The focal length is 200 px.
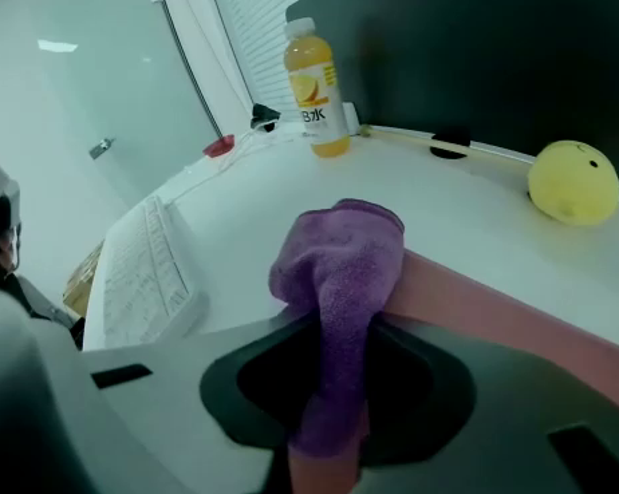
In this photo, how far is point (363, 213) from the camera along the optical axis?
0.383 ft

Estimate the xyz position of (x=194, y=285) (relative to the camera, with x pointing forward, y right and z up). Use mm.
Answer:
(167, -97, -34)

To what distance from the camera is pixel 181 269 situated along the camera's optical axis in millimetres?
182

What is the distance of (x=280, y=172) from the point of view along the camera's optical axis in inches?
12.21

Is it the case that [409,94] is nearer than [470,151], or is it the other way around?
[470,151]

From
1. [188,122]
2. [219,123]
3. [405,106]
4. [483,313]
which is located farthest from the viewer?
[219,123]

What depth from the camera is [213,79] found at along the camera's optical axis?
1.19 metres

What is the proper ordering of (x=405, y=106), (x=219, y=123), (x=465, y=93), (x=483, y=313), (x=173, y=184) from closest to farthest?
(x=483, y=313) → (x=465, y=93) → (x=405, y=106) → (x=173, y=184) → (x=219, y=123)

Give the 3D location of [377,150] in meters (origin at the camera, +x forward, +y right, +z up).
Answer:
(0.265, 0.098, 0.141)

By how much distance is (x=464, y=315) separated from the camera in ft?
0.34

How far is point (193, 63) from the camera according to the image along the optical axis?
100.1cm

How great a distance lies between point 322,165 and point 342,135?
0.176 ft

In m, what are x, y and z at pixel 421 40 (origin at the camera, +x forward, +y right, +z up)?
(0.137, 0.121, 0.234)

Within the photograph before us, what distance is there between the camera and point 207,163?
488 millimetres

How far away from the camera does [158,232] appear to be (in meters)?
0.24

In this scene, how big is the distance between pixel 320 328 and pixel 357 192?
164mm

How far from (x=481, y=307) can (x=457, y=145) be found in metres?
0.20

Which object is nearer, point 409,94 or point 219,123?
point 409,94

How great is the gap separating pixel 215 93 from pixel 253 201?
62.15 inches

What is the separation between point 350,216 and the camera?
0.12 m

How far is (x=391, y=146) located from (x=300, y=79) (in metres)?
0.16

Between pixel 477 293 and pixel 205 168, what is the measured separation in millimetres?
566

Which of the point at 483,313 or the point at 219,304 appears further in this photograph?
the point at 219,304
